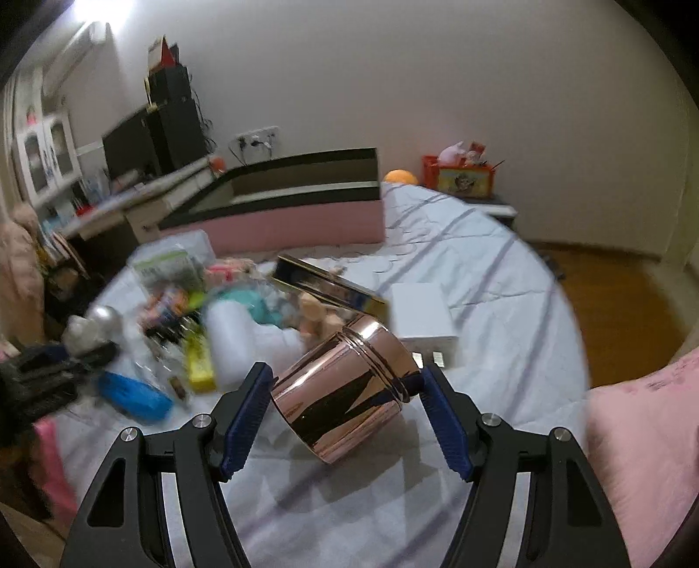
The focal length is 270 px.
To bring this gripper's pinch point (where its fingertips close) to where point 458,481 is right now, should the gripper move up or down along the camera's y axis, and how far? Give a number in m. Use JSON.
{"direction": "down", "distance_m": 0.046}

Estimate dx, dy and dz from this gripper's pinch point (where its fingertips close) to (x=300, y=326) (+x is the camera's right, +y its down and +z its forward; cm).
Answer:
(-2.8, -2.0, 3.5)

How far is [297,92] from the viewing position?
1.003m

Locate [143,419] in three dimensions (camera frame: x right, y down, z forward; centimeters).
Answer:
(-13.5, 8.1, 13.1)

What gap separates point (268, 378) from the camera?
0.107 m

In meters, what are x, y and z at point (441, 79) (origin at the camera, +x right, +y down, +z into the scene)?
(0.463, -1.041, 0.890)

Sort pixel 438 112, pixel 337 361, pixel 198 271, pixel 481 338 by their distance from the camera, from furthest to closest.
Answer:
pixel 438 112 > pixel 198 271 > pixel 481 338 > pixel 337 361

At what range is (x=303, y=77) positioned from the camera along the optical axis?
948 millimetres

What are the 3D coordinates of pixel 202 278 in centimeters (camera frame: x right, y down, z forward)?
(-12.7, -1.9, 21.8)

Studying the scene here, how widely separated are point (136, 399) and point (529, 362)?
25.2 centimetres

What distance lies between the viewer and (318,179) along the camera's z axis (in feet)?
1.397

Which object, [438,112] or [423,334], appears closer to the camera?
[423,334]

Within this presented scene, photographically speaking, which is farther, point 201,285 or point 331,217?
point 331,217

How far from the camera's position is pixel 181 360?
6.18 inches

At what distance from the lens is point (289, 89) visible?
99.1 cm

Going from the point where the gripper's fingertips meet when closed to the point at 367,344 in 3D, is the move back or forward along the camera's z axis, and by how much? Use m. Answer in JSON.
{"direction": "back", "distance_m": 0.028}

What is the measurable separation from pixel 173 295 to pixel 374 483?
207mm

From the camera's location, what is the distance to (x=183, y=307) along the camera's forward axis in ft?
0.654

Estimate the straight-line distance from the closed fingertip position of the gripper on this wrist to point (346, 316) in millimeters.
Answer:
46

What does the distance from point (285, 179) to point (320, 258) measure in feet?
0.863

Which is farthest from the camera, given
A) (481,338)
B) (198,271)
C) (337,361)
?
(198,271)

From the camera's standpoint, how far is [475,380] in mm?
134

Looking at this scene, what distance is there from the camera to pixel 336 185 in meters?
0.410

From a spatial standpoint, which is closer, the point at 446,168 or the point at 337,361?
the point at 337,361

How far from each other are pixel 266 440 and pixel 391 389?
0.075m

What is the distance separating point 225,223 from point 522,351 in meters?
0.290
